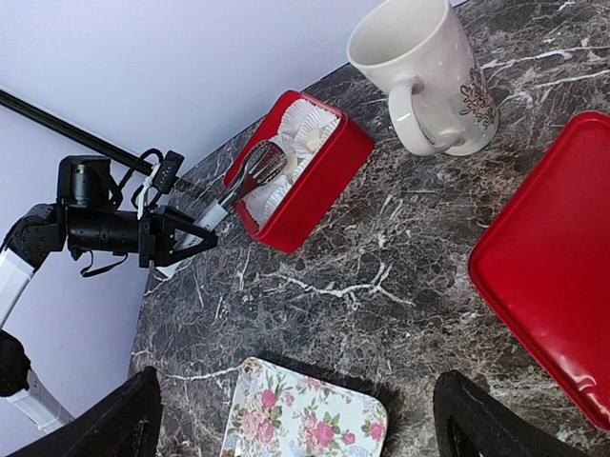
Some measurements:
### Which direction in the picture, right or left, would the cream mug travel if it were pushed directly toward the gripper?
left

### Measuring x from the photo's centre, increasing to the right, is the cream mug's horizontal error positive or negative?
positive

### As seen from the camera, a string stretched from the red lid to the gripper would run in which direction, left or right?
left

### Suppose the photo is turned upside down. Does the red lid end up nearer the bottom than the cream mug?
no

